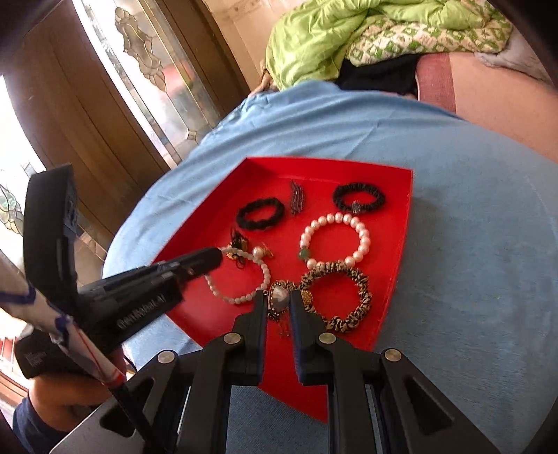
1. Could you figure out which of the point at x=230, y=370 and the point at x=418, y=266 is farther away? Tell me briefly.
I think the point at x=418, y=266.
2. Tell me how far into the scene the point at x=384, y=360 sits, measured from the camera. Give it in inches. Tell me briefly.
Maybe 2.4 inches.
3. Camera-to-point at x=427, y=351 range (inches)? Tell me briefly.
4.4 inches or so.
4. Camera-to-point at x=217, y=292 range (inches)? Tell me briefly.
8.0 inches from the camera.
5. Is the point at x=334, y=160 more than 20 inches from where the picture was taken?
No
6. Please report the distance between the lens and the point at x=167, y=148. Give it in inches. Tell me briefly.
About 31.4 inches.
